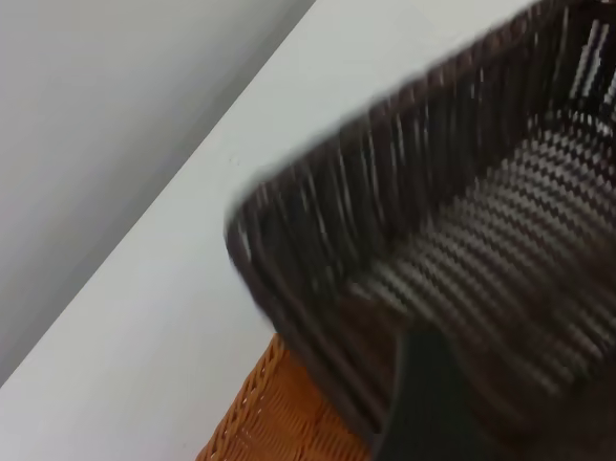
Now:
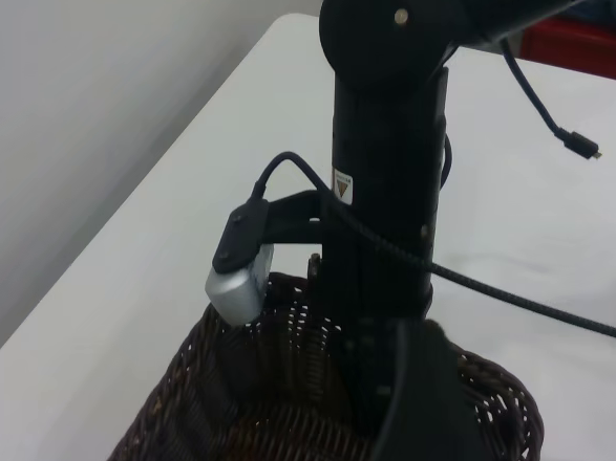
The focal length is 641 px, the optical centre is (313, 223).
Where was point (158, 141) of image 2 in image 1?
[225, 90]
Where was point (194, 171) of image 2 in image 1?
[261, 119]
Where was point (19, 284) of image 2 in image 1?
[95, 228]
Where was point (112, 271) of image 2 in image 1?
[183, 218]
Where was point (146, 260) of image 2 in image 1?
[215, 207]
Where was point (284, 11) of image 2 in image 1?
out of view
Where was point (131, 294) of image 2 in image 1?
[201, 240]
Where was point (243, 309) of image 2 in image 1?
moved
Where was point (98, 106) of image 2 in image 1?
[167, 54]
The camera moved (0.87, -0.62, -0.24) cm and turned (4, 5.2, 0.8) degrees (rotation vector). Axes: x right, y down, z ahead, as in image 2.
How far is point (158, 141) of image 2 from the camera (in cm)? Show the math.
Match in image 1: (225, 90)
Lens distortion: small
Without the rotation = (225, 90) rotated by (-4, -5.2, -0.8) degrees = (165, 136)
Parallax in x = 165 - 158 = 7 px, too small to triangulate
Depth by eye ≈ 91.6 cm
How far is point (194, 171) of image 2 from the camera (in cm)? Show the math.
Match in image 1: (261, 119)
Lens distortion: small
Without the rotation = (261, 119) rotated by (-4, -5.2, -0.8) degrees = (201, 165)
Parallax in x = 201 - 194 = 7 px, too small to triangulate
Depth by eye ≈ 77.4 cm
